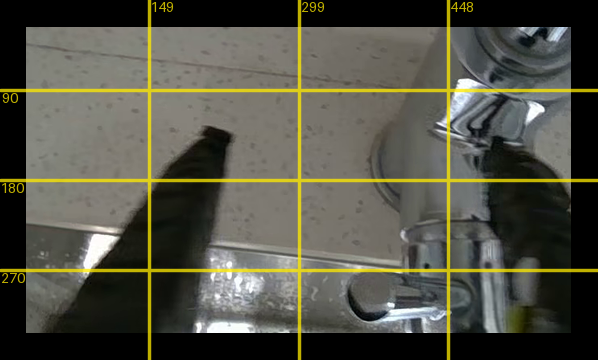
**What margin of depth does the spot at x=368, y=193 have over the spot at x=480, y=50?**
~3.7 in.

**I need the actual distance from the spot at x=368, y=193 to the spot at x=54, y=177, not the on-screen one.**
~5.5 in.

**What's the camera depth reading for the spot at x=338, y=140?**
~9.3 in.

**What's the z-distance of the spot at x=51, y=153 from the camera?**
~9.3 in.

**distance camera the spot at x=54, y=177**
~9.1 in.

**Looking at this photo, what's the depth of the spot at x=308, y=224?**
~9.0 in.

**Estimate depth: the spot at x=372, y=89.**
~9.6 in.

